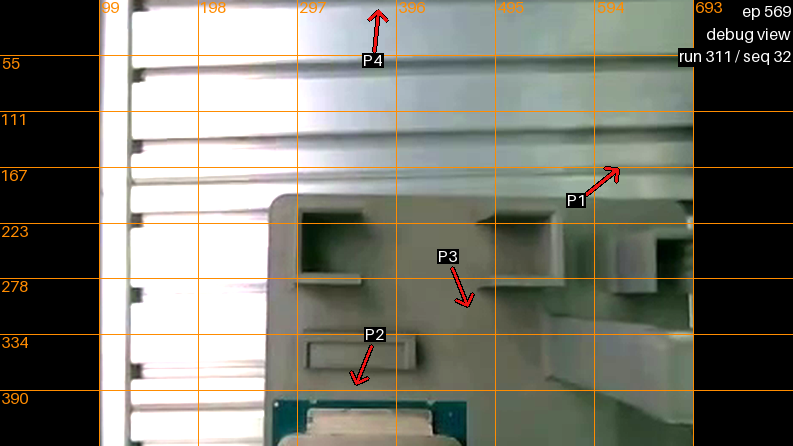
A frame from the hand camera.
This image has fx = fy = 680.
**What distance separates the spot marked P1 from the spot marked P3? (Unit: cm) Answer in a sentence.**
distance from the spot marked P1 to the spot marked P3 is roughly 11.0 cm

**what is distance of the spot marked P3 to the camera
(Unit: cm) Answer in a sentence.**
The range from the camera to the spot marked P3 is 35.1 cm.

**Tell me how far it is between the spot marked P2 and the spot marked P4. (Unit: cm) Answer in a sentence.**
The vector from the spot marked P2 to the spot marked P4 has a length of 19.9 cm.

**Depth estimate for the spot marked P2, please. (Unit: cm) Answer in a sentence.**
The spot marked P2 has a depth from the camera of 34.0 cm.

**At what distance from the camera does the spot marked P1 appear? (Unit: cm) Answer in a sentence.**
The distance from the camera to the spot marked P1 is 37.3 cm.

